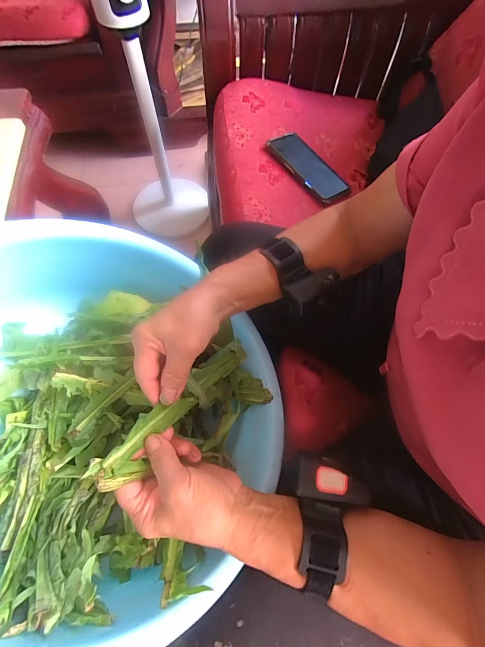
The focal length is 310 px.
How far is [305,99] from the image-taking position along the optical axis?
2.246ft

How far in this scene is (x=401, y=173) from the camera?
11.00 inches

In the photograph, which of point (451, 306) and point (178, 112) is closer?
point (451, 306)

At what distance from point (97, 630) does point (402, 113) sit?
2.785ft

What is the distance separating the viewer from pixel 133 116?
1.120 meters

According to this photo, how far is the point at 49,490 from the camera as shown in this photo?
0.312 meters

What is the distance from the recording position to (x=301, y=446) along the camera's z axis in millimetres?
381

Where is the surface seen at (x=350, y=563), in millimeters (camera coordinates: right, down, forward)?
(84, 186, 241)

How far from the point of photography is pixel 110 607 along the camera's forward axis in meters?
0.250

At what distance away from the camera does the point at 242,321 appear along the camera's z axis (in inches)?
15.71

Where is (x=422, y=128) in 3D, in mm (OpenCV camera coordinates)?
(355, -385, 614)

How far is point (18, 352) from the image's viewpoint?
351 millimetres

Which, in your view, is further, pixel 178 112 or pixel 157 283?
pixel 178 112

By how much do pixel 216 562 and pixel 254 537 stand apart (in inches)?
2.00

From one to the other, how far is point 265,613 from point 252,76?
898 mm

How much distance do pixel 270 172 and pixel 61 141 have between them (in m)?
0.987

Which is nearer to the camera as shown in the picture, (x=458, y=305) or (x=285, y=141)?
(x=458, y=305)

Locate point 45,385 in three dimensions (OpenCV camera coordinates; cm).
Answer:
(-21.4, 6.8, 33.9)

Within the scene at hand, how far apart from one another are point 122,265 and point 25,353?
0.149m

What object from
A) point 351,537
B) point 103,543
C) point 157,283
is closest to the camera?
point 351,537

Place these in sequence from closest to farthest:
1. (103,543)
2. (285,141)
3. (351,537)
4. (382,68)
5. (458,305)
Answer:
(458,305), (351,537), (103,543), (285,141), (382,68)

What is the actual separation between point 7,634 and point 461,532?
361 mm

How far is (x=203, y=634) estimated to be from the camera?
251mm
